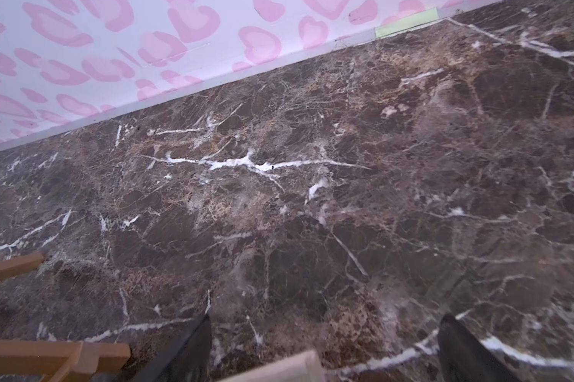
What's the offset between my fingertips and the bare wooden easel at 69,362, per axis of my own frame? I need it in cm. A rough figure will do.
22 centimetres to the left, 16 centimetres down, 6 centimetres forward

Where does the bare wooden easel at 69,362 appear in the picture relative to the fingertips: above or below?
below

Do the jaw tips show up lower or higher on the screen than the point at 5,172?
lower

